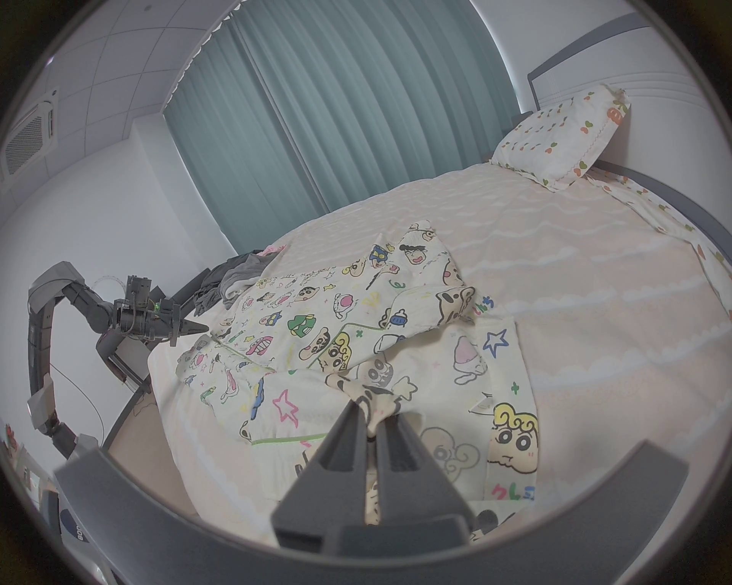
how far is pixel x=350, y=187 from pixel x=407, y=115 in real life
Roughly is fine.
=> 0.71m
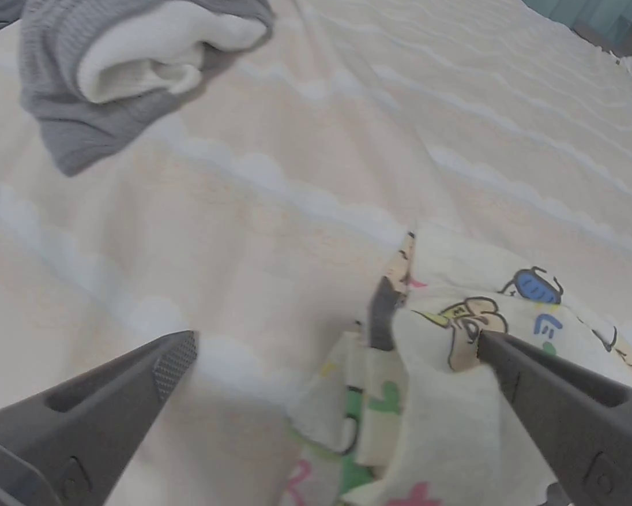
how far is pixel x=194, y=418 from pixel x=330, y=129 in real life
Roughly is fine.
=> 0.13m
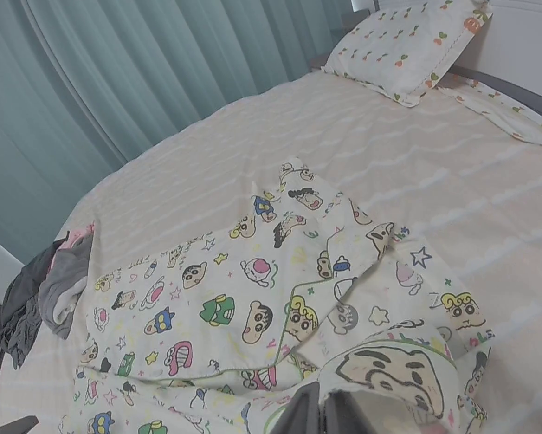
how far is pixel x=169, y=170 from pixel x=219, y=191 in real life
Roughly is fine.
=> 0.39m
